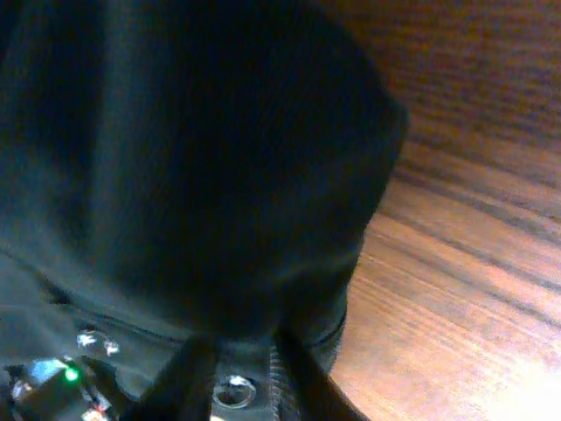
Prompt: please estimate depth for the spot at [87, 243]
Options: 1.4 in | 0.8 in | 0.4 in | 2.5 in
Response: 2.5 in

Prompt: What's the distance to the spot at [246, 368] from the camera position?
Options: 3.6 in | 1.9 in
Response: 3.6 in

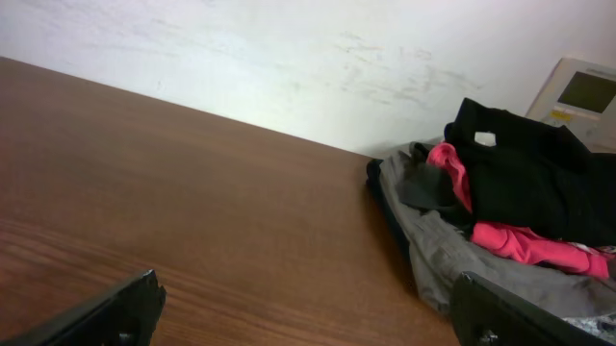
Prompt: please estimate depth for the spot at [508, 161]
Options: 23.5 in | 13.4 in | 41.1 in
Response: 13.4 in

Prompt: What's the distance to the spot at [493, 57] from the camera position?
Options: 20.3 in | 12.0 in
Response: 20.3 in

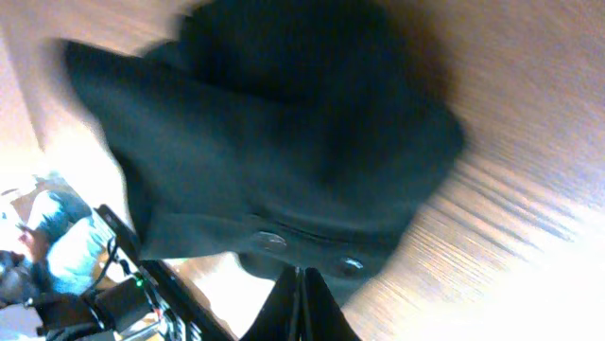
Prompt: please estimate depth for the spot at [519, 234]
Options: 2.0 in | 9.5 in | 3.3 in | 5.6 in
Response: 5.6 in

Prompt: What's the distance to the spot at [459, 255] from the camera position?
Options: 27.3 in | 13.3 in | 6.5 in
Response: 6.5 in

